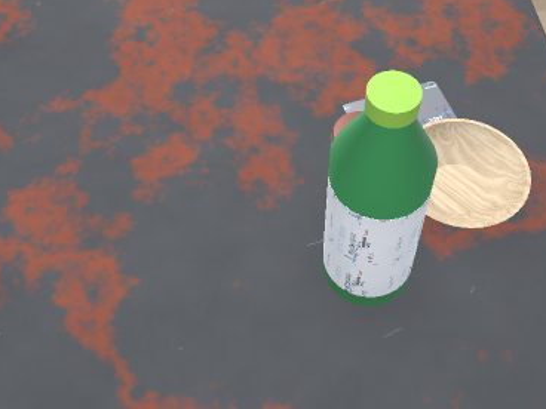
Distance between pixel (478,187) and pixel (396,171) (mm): 197
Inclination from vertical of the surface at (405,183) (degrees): 26
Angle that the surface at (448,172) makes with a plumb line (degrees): 89
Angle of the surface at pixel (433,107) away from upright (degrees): 90
